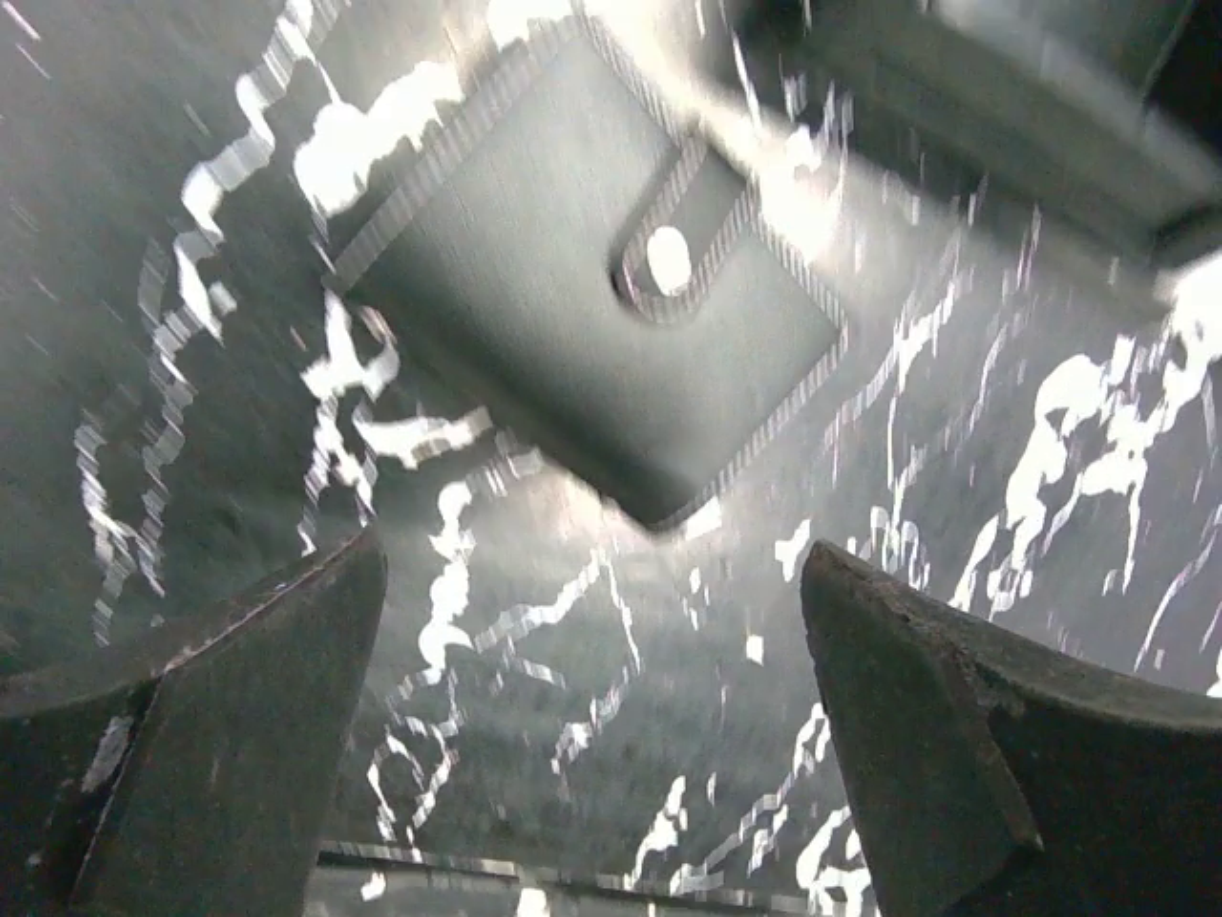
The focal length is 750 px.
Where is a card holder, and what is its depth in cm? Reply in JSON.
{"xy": [569, 256], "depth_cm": 18.0}
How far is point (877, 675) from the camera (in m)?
0.107
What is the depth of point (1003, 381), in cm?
22.1
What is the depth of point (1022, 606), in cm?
25.2
